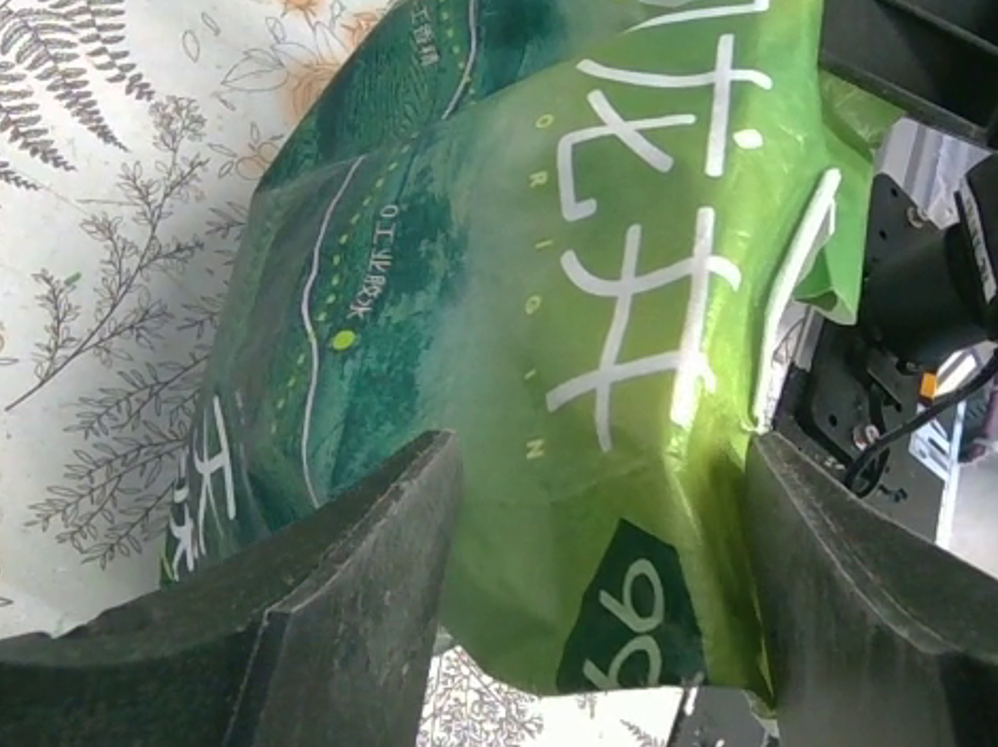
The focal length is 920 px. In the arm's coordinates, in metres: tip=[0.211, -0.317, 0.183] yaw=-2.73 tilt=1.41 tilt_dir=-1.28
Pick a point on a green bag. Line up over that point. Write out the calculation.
Green bag: at (540, 236)
Where the gripper would land: (602, 444)
Error right in the image ≈ -0.009 m
Error up in the image ≈ 0.041 m
Image right, in the arm's axes = (cos(yaw), sin(yaw)) = (cos(-2.73), sin(-2.73)) = (-0.916, -0.400)
Image up, in the arm's axes = (-sin(yaw), cos(yaw)) = (0.400, -0.916)
Move = error right × image right + error up × image up = -0.009 × (-0.916, -0.400) + 0.041 × (0.400, -0.916) = (0.025, -0.034) m
New position = tip + move = (0.211, -0.317) + (0.025, -0.034) = (0.236, -0.351) m
Distance to move = √(0.025² + (-0.034)²) = 0.042 m
Lined up to begin with (within 0.02 m)? 0.042 ≥ 0.02, so no
